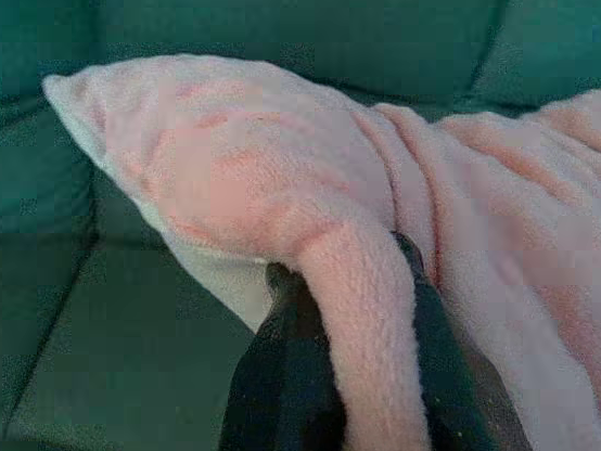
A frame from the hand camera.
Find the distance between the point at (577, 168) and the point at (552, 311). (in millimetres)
57

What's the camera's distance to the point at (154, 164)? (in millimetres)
110

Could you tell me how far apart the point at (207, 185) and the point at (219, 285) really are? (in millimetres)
31

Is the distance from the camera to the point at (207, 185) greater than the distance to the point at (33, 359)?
No.

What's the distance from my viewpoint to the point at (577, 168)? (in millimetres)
129

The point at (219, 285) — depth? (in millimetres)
105

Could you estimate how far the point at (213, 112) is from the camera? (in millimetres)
109

